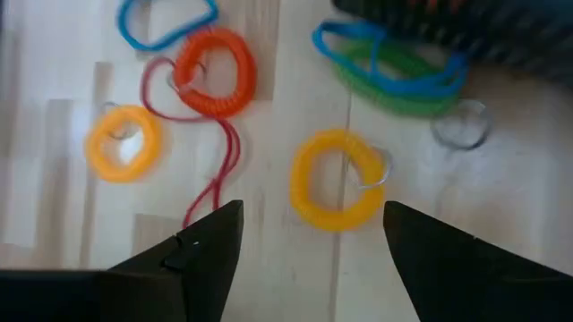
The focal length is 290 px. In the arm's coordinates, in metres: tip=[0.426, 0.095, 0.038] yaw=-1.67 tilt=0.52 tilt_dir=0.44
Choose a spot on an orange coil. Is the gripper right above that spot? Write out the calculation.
Orange coil: pixel (218, 107)
Spot straight below the gripper: (331, 204)
Offset right in the image ≈ -0.065 m
Offset up in the image ≈ 0.055 m
Image right, in the arm's axes = (cos(yaw), sin(yaw)) = (cos(-1.67), sin(-1.67)) = (-0.099, -0.995)
Image up, in the arm's axes = (-sin(yaw), cos(yaw)) = (0.995, -0.099)
Move = offset right * image right + offset up * image up = -0.065 * (-0.099, -0.995) + 0.055 * (0.995, -0.099) = (0.061, 0.059) m
Target = tip + move = (0.426, 0.095) + (0.061, 0.059) = (0.487, 0.154) m
Distance to move = sqrt(0.061^2 + 0.059^2) = 0.085 m
Lined up (within 0.02 m)? 0.085 >= 0.02, so no
